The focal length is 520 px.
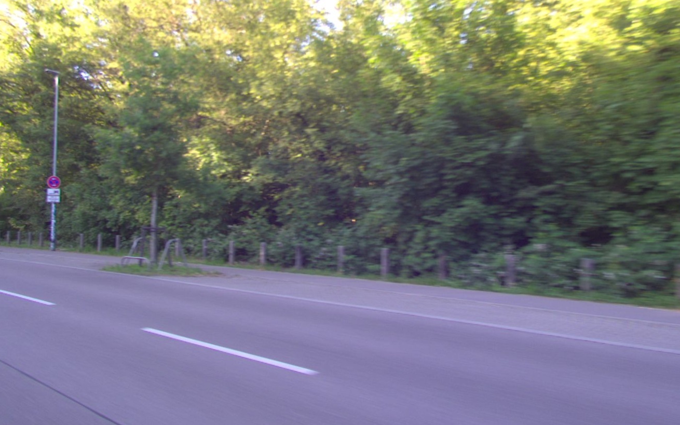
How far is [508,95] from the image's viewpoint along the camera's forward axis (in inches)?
477

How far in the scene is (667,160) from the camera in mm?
10325

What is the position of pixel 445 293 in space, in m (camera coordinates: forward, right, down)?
(10.58, 2.13, 1.60)

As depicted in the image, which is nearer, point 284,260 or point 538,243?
point 538,243

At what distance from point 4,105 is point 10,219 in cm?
783

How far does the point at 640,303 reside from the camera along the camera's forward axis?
9493 millimetres

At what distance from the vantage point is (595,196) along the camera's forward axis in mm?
11331

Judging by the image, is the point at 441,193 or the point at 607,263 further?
the point at 441,193

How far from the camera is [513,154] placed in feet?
39.8

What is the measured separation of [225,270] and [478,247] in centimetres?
775

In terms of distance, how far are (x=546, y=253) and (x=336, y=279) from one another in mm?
5102

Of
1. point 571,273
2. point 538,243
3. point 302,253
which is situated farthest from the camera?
point 302,253

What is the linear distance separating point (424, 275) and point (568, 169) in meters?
4.16

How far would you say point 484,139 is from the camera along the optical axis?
11846 mm

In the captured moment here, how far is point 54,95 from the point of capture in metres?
28.1

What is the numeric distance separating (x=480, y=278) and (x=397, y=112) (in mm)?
6250

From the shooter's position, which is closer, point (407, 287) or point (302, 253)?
point (407, 287)

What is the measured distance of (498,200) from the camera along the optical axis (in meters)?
13.1

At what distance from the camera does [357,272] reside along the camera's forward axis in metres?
14.1

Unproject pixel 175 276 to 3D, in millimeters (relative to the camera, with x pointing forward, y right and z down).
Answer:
(13033, -4178, 1585)

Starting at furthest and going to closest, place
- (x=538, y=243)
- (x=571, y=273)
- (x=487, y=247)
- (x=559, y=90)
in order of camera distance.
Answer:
(x=559, y=90)
(x=487, y=247)
(x=538, y=243)
(x=571, y=273)

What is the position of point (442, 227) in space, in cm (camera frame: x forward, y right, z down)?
(1275, 251, 35)

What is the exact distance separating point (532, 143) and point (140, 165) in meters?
10.3
